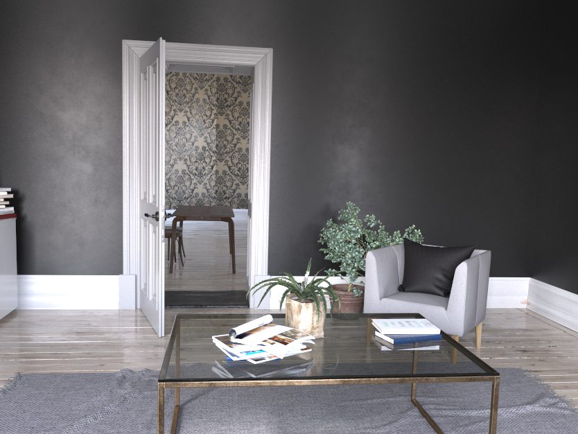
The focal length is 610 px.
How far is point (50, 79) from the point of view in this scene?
5.74m

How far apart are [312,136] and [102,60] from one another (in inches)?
81.7

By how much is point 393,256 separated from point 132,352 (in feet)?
7.02

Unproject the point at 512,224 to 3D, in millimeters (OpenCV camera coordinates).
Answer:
(2340, 83, 6372)

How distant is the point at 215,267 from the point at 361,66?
3.67 m

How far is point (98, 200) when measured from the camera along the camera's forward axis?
19.3ft

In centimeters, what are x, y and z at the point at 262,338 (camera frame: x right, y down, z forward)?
(-12, 54, 269)

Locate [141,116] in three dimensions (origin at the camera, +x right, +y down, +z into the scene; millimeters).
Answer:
(-1358, -922, 5747)

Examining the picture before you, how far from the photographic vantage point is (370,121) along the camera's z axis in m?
6.11

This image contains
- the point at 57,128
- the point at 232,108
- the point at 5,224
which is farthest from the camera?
the point at 232,108

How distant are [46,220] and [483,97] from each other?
14.6ft

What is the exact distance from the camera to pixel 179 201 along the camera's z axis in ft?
47.1

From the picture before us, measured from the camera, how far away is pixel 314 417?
3.47 meters

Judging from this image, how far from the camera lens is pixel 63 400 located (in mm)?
3644

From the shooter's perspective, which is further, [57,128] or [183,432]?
[57,128]

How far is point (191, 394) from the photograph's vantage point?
379cm

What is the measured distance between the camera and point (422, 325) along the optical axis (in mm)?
3186

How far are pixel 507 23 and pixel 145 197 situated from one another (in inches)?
156

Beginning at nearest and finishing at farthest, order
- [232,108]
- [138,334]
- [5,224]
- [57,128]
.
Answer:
[138,334], [5,224], [57,128], [232,108]

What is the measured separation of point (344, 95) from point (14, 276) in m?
3.54

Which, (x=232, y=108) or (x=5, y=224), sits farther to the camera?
(x=232, y=108)

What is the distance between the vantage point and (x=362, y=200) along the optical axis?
20.2 feet

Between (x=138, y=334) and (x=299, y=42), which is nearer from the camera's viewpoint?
(x=138, y=334)
